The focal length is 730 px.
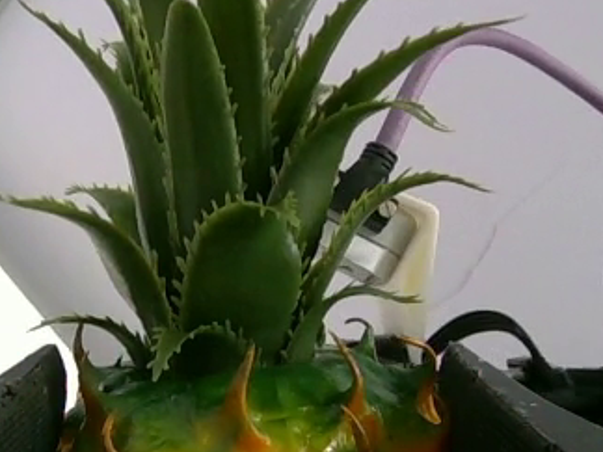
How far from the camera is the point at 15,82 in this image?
792 millimetres

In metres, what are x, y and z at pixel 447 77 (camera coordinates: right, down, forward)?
(0.128, -0.133, 0.660)

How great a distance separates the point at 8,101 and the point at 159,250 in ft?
2.50

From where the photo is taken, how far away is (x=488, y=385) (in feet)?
0.40

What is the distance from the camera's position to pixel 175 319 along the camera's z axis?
115 millimetres

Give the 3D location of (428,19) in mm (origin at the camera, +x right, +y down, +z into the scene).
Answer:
(112, -185, 664)

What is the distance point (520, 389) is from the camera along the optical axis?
121mm

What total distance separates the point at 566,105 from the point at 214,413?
593mm

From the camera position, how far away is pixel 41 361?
13.4 cm

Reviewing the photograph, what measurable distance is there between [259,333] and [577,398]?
12.6 centimetres

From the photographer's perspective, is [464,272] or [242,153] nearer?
[242,153]

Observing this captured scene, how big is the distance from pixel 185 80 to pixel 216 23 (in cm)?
1.1

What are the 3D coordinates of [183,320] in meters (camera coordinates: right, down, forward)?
(-0.019, 0.015, 0.114)

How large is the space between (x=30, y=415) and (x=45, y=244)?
0.71 m

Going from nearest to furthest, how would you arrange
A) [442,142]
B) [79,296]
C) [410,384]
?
[410,384], [442,142], [79,296]

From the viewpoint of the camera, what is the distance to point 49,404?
0.13 metres

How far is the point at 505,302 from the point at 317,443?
1.893ft

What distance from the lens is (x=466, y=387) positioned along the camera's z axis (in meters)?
0.13

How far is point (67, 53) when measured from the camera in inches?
30.38

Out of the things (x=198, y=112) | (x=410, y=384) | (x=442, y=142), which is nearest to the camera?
(x=198, y=112)

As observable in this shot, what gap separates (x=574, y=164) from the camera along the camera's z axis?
2.084 ft

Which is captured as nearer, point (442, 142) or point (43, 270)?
point (442, 142)

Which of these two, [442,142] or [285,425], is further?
[442,142]
